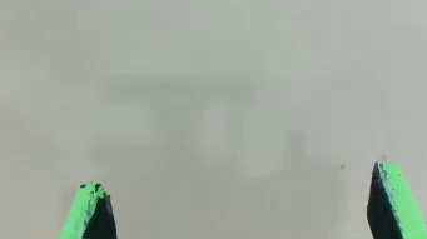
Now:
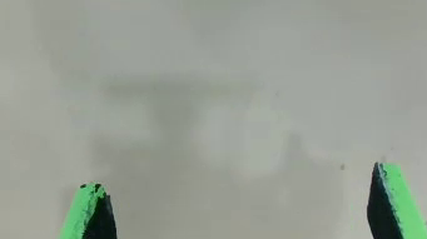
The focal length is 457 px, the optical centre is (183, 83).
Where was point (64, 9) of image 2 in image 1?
[63, 8]
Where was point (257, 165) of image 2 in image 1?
[257, 165]
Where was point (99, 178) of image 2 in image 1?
[99, 178]
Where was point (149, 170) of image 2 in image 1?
[149, 170]
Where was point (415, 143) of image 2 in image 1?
[415, 142]
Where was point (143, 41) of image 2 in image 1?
[142, 40]
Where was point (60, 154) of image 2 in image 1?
[59, 154]
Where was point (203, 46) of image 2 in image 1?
[202, 45]
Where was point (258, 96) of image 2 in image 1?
[258, 96]
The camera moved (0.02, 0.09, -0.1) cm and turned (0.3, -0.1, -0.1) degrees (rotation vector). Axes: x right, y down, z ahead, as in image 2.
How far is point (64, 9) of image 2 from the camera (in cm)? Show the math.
Match in image 1: (63, 8)
Lens distortion: small
Without the rotation = (63, 8) rotated by (-0.3, 0.1, 0.1) degrees = (64, 10)
Shift in y = 10 - 9 = 1 px, too small to triangulate
Depth by eye ≈ 27.5 cm
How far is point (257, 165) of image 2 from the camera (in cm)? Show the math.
Match in image 1: (257, 165)
Lens distortion: small
Without the rotation = (257, 165) rotated by (-0.3, 0.1, 0.1) degrees = (258, 168)
Shift in y = 168 - 165 = 3 px, too small to triangulate
Depth by eye ≈ 25.6 cm
